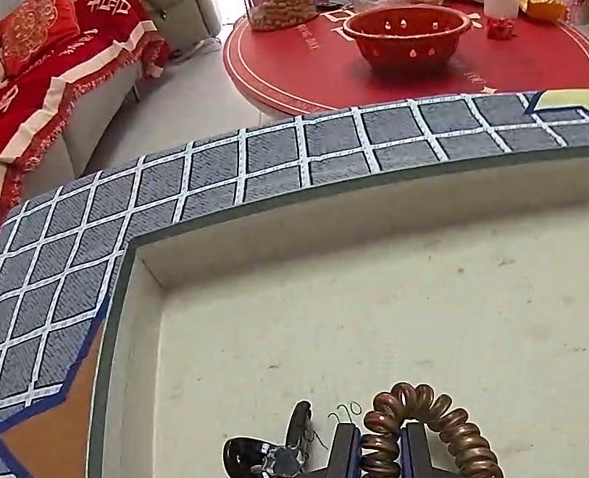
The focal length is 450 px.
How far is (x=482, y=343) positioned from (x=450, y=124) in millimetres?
170

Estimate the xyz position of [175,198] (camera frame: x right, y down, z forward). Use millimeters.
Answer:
(-76, -27, 279)

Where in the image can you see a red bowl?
[405, 34]

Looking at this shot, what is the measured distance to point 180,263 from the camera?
7.87 inches

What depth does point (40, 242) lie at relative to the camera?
291mm

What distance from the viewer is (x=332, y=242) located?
0.197 m

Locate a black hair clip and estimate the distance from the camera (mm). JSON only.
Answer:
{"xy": [269, 458], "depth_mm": 120}

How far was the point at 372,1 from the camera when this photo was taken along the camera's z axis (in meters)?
0.881

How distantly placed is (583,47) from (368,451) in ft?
2.680

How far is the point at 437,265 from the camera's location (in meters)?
0.182

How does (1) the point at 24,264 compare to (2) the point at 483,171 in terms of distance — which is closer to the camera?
(2) the point at 483,171

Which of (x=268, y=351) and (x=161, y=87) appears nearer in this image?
(x=268, y=351)

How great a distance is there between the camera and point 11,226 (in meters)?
0.317

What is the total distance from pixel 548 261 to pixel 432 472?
0.127 meters

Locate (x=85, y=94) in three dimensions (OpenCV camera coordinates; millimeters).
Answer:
(-688, -488, 1297)

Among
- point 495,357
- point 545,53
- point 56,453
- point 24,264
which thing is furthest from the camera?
point 545,53

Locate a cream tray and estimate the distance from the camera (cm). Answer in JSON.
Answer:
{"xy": [487, 291], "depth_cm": 16.6}

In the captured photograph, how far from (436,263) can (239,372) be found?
0.093 meters

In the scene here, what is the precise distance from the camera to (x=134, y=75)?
1.799 m

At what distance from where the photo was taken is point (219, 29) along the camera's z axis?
7.355 feet

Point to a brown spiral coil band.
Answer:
(469,450)
